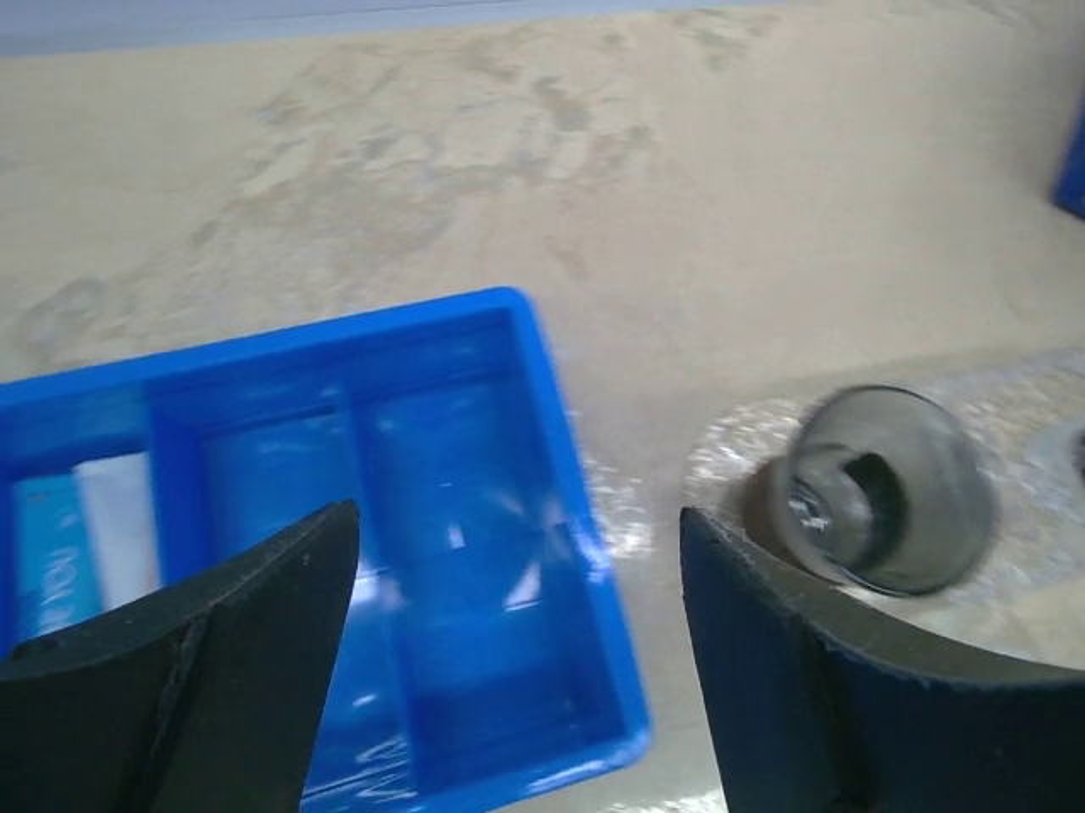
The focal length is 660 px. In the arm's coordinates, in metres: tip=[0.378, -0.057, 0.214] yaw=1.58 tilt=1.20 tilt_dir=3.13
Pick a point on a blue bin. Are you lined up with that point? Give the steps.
Blue bin: at (487, 690)
Going straight down, the gripper lands at: (510, 595)
Offset right in the picture ≈ -0.009 m
Offset up in the picture ≈ -0.045 m
Picture right, in the arm's axes = (cos(yaw), sin(yaw)) = (cos(1.58), sin(1.58)) = (-0.009, 1.000)
Picture up, in the arm's axes = (-sin(yaw), cos(yaw)) = (-1.000, -0.009)
Move = offset right × picture right + offset up × picture up = -0.009 × (-0.009, 1.000) + (-0.045) × (-1.000, -0.009) = (0.045, -0.009) m
Target = tip + move = (0.378, -0.057) + (0.045, -0.009) = (0.423, -0.066) m
Length of the move = √(0.045² + (-0.009)²) = 0.046 m
Lined up (within 0.02 m)? 0.046 ≥ 0.02, so no
